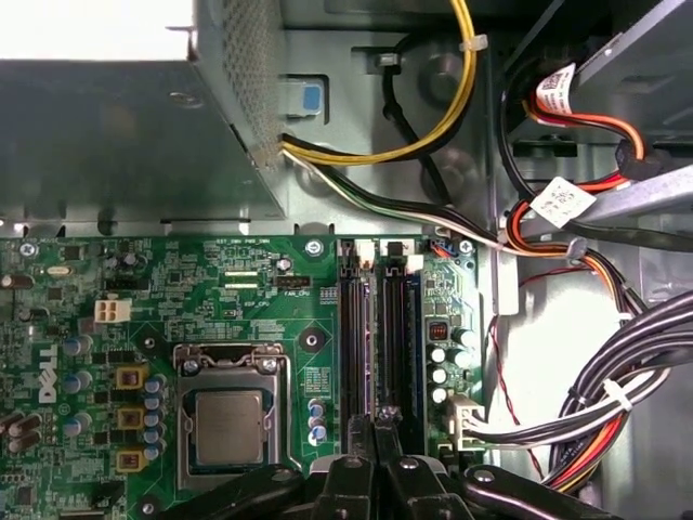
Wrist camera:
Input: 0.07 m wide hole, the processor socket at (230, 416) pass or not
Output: yes
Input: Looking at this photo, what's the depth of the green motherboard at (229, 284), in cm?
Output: 20.1 cm
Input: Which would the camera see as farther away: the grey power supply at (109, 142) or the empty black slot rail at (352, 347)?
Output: the empty black slot rail
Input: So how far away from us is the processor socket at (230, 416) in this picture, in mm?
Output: 193 mm
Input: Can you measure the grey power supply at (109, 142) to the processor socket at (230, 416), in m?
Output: 0.135 m
